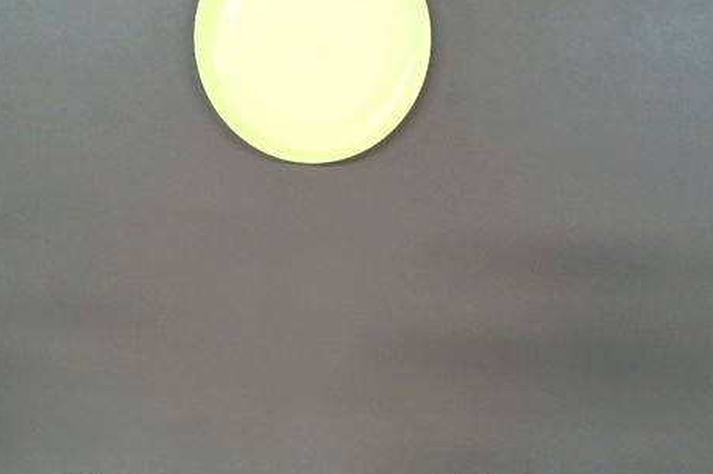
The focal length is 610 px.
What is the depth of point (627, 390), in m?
0.56
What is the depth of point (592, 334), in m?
0.55
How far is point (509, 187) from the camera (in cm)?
51.4
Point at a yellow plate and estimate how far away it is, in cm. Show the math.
Pixel: (311, 16)
Edges: (195, 37), (429, 37)
Size in the image = 429 − 195 = 234 px
True size ≈ 18.5 cm
Depth = focal length × true size ÷ size in the image = 610 × 18.5 ÷ 234 = 48.2 cm
